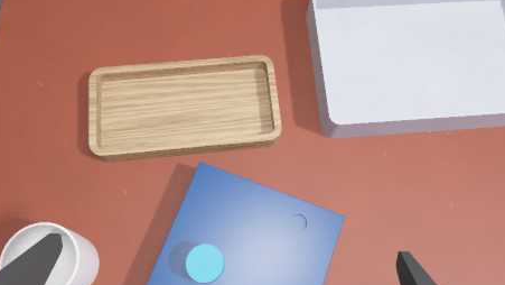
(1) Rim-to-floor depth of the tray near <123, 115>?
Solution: 0.7 inches
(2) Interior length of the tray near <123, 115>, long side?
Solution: 6.7 inches
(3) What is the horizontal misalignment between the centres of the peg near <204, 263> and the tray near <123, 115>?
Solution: 6.1 inches
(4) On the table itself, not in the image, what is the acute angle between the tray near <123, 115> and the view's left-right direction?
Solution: 6°
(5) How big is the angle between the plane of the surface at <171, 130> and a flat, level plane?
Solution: 0°
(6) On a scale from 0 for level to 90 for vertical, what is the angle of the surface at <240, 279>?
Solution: 0°
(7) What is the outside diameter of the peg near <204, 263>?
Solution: 1.2 inches
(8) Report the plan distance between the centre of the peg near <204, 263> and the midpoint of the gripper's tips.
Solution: 1.0 inches
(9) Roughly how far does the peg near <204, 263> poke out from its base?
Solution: 0.9 inches
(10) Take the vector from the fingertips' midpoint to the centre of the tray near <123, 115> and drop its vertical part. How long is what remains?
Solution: 6.7 inches
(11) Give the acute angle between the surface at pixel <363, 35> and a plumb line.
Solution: 90°
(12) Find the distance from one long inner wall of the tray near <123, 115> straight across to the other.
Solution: 3.1 inches
